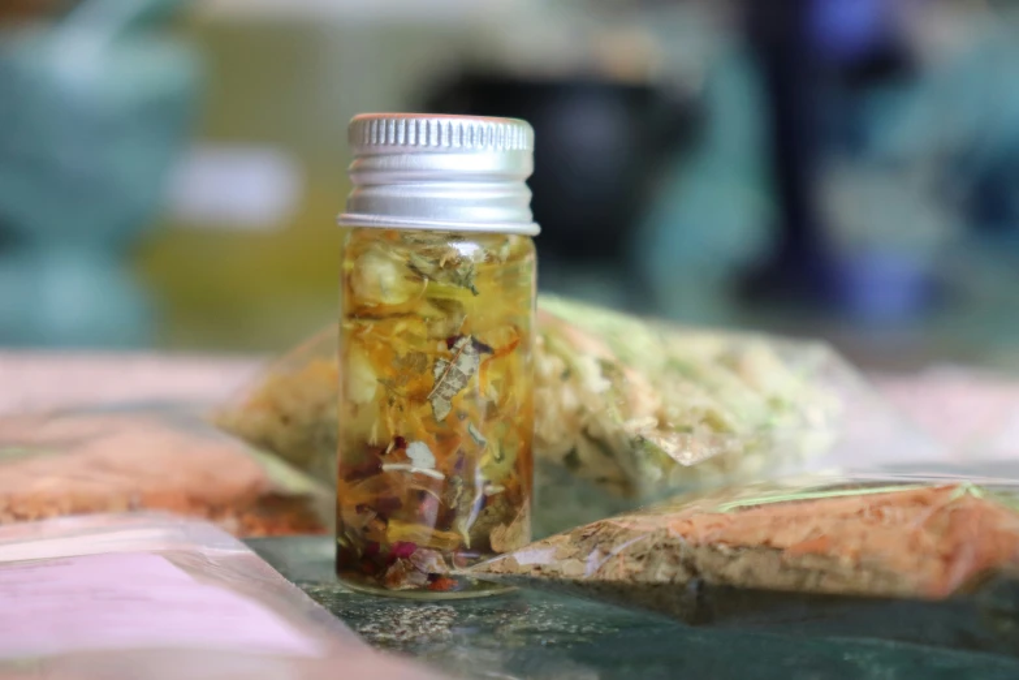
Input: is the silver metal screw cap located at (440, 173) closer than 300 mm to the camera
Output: yes
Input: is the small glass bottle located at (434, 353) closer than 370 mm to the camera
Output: yes
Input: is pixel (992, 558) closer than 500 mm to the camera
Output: yes
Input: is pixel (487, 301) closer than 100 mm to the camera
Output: no
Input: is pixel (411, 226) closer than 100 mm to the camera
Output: no
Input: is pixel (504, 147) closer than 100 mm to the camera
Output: no
